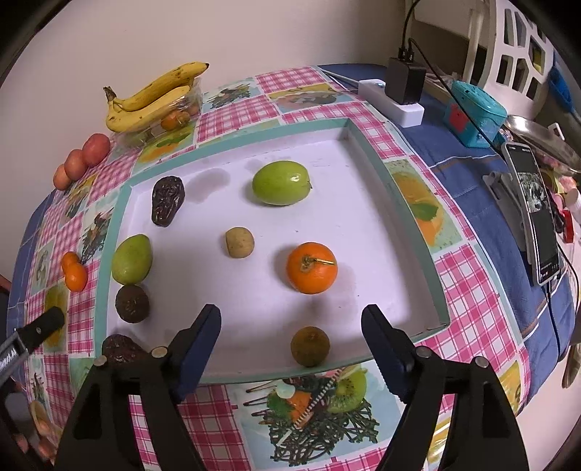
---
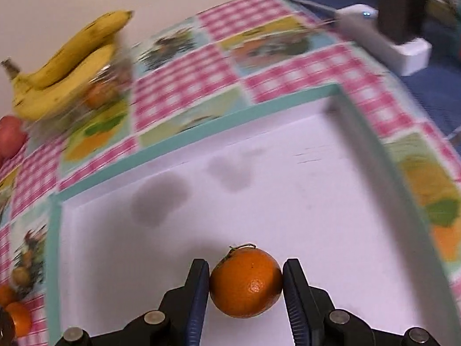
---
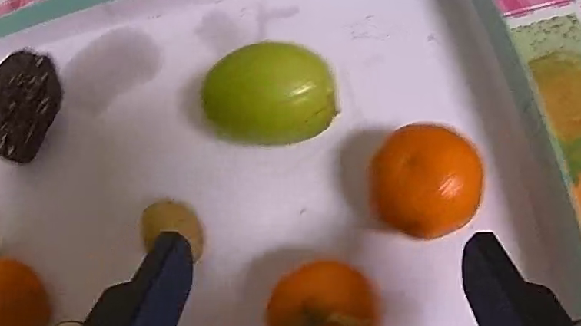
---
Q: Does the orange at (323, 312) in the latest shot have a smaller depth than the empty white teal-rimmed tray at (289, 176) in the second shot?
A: Yes.
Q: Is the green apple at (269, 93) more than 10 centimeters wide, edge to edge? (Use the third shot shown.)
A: No.
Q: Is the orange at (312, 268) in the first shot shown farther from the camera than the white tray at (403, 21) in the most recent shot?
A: No.
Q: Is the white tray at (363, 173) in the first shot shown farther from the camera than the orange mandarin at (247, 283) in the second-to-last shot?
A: Yes.
